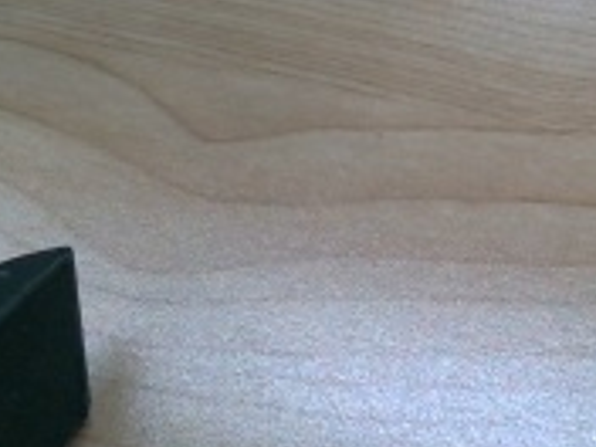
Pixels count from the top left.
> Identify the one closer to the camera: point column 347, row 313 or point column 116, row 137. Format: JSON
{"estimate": "point column 347, row 313"}
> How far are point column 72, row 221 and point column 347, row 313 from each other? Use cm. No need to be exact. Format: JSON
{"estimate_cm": 5}
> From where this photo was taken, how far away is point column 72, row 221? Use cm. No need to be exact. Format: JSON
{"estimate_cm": 13}
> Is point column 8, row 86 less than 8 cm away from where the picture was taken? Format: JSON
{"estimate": false}
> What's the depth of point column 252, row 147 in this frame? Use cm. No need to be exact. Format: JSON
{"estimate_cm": 14}
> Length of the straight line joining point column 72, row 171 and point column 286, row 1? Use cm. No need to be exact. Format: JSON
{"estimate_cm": 6}
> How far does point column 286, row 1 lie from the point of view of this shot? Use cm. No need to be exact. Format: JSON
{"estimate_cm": 16}
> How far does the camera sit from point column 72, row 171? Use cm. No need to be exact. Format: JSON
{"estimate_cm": 14}
